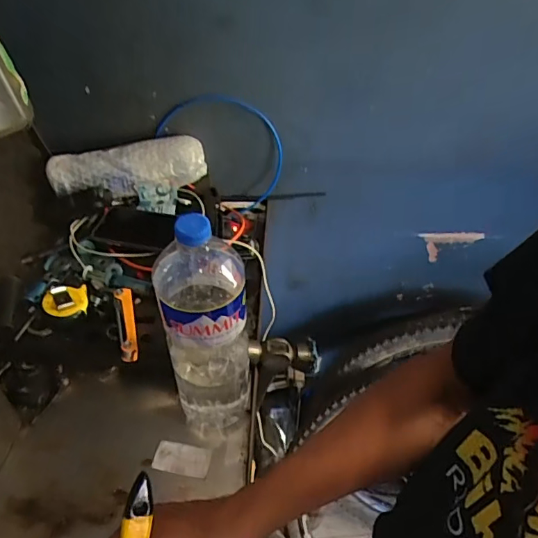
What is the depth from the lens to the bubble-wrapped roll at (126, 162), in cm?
79.1
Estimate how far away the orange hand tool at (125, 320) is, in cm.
63.4
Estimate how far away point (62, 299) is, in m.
0.645
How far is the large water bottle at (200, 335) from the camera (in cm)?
51.7
